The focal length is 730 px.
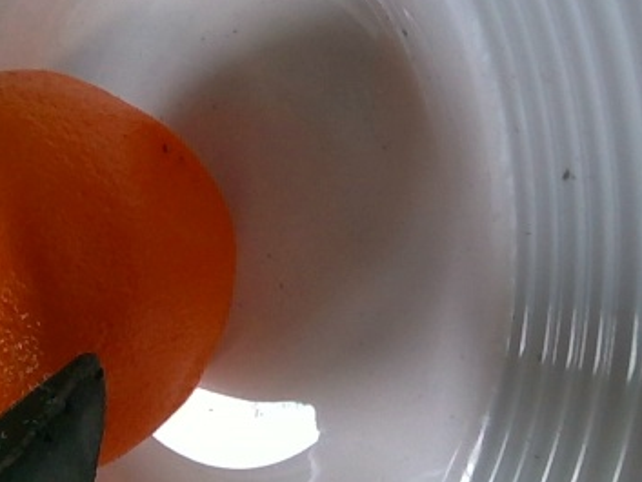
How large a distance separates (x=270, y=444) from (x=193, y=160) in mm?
57

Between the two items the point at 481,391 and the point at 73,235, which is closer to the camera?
the point at 481,391

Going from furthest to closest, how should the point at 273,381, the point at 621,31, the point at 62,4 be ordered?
the point at 62,4
the point at 273,381
the point at 621,31

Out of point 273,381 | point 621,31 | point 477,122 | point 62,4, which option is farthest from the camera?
point 62,4

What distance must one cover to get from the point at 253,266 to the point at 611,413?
83mm

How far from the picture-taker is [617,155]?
0.075 metres

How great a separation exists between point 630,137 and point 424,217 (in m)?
0.049

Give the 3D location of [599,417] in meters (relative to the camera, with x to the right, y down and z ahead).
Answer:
(0.030, 0.019, 0.078)

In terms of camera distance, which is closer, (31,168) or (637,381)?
(637,381)

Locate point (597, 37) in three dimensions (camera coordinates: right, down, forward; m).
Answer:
(0.030, -0.022, 0.076)

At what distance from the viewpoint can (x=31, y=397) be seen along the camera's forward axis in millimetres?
89

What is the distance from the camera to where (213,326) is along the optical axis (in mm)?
135

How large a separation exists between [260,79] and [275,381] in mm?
59

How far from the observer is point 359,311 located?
0.427ft

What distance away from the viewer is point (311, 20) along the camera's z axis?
0.132 metres

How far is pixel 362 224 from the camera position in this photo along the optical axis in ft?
0.424

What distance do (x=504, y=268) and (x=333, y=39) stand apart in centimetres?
6.2

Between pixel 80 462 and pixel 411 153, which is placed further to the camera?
pixel 411 153

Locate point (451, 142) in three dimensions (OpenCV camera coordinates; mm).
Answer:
(21, -16, 115)

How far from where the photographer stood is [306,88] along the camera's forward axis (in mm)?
135

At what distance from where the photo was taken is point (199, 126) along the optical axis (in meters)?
0.153

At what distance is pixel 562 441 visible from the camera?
0.267 ft
